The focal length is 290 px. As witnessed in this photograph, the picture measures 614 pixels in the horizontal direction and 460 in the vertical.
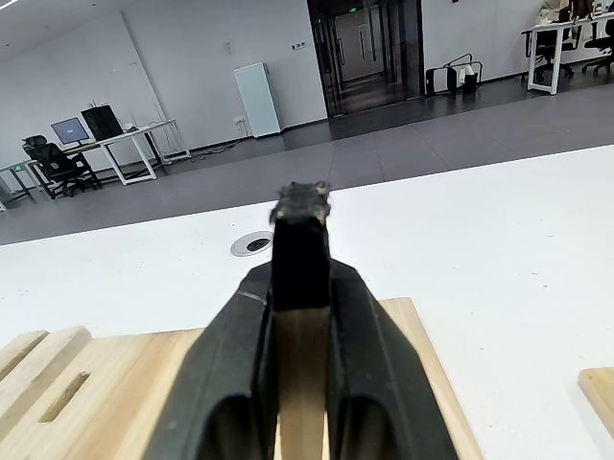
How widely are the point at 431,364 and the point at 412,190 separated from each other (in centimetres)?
27.8

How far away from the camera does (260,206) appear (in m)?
0.469

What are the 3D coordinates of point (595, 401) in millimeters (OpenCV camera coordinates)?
(133, 71, 130)

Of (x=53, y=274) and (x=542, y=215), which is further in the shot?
(x=53, y=274)

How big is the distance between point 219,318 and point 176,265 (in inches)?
12.81

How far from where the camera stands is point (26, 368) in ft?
0.742

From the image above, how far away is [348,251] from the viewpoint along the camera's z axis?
0.296 m

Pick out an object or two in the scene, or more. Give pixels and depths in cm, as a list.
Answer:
- short stick (300,335): 6.9 cm

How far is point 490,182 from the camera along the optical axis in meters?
0.349

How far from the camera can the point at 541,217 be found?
269mm

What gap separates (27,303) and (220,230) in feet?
0.840

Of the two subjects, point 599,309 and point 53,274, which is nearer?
point 599,309

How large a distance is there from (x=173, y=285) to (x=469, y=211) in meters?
0.329

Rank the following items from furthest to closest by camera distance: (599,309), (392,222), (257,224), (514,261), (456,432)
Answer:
(257,224)
(392,222)
(514,261)
(599,309)
(456,432)

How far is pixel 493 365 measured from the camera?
161 mm

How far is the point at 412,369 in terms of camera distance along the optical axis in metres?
0.059

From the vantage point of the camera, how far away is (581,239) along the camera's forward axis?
233 millimetres

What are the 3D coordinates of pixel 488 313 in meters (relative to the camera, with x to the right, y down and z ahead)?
(0.121, 0.044, 0.192)
